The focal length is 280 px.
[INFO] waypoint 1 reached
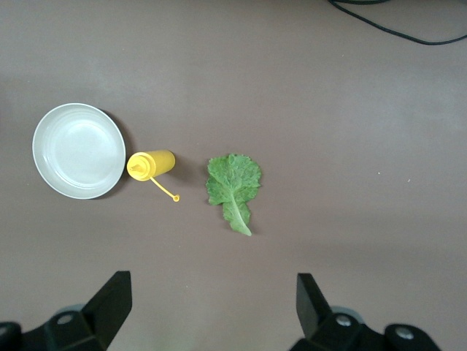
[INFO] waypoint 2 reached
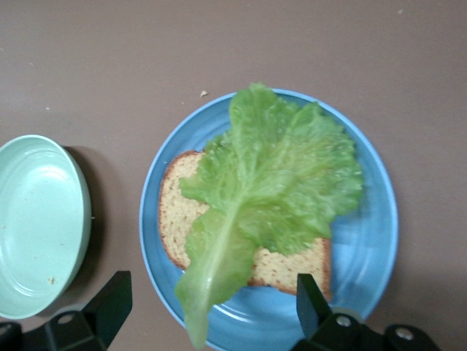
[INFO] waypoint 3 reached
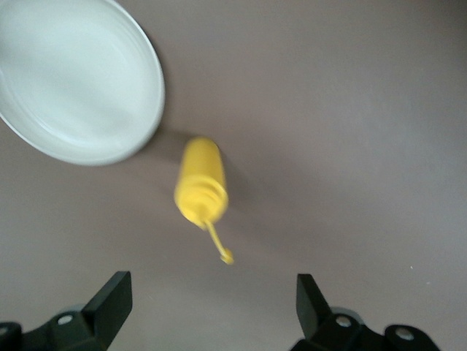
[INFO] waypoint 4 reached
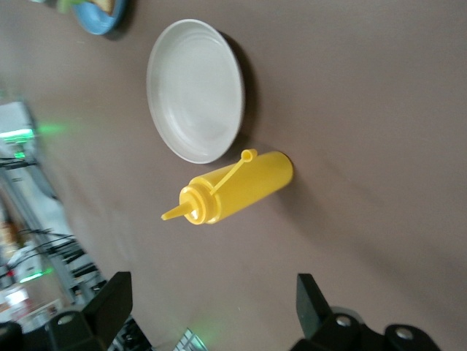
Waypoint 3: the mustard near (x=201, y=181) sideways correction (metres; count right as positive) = -0.023
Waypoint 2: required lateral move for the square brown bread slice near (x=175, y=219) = left
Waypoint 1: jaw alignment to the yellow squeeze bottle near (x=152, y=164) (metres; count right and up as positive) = (-0.127, +0.043)
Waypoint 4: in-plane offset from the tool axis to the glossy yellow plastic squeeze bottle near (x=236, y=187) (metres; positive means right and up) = (+0.013, +0.037)
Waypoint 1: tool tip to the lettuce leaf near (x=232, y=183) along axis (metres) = 0.426
